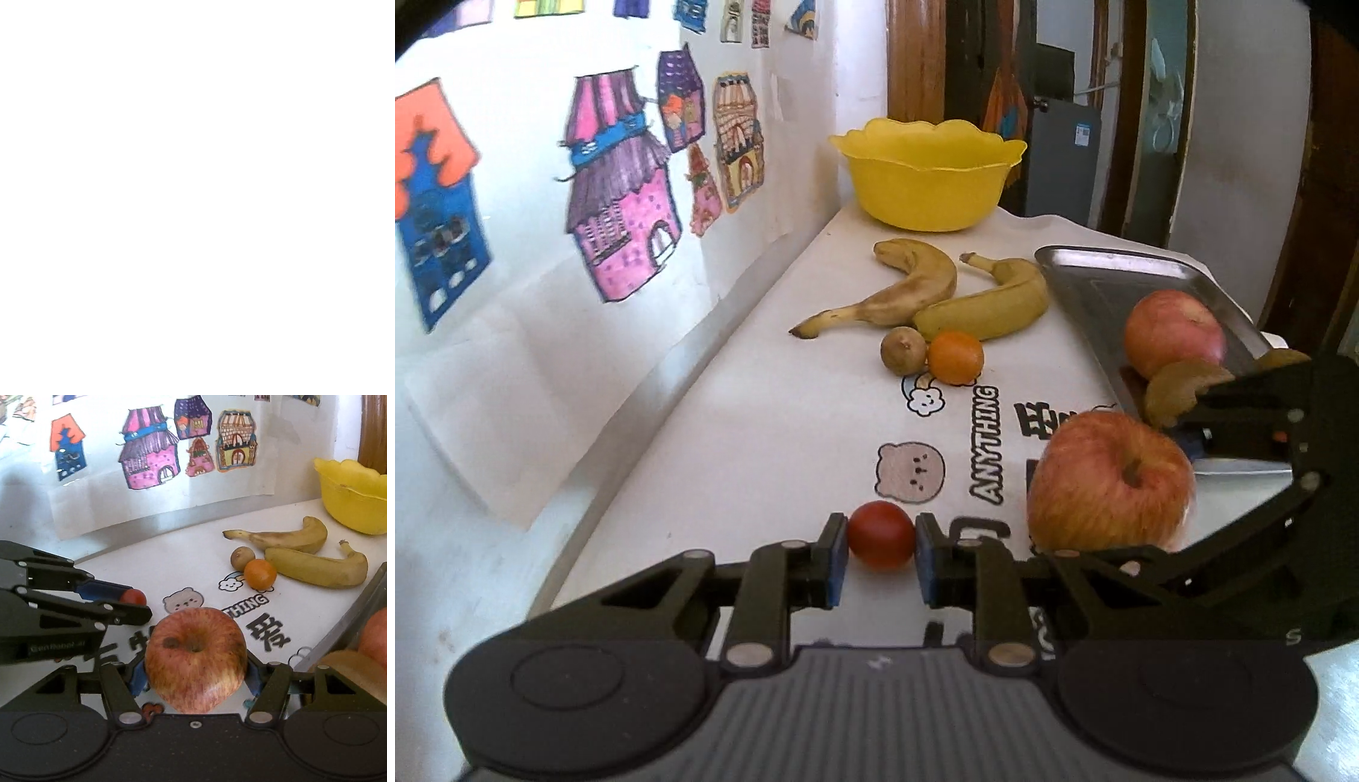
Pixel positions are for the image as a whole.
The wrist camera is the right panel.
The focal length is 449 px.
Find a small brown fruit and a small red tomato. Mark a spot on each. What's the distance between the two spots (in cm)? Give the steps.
Small brown fruit: at (904, 350), depth ≈ 24.8 cm
Small red tomato: at (880, 533), depth ≈ 14.3 cm
Gap across the image ≈ 7.7 cm
Depth gap = 24.8 − 14.3 = 10.5 cm
Total distance = √(gap across the image² + depth gap²) = √(7.7² + 10.5²) = 13.0 cm
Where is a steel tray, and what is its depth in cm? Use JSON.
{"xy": [1107, 289], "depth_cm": 36.5}
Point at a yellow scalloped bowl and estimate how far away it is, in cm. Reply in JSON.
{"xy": [925, 175], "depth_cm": 38.3}
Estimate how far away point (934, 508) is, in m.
0.19
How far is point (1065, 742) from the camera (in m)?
0.04
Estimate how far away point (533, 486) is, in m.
0.13
